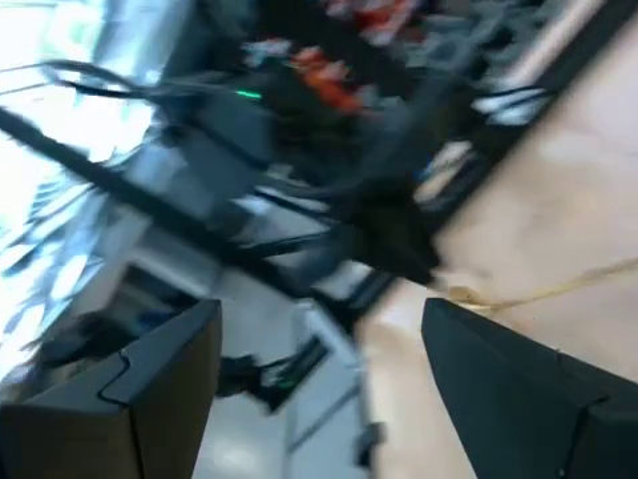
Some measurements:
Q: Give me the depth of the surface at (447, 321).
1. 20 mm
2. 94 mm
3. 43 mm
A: 2.
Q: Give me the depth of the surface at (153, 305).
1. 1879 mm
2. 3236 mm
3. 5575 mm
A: 3.
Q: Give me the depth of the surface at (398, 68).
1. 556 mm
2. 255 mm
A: 1.
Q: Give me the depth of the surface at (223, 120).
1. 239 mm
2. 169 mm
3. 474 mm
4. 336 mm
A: 1.
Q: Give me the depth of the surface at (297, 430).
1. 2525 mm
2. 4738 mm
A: 1.
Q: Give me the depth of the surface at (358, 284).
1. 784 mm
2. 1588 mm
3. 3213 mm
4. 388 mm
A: 1.
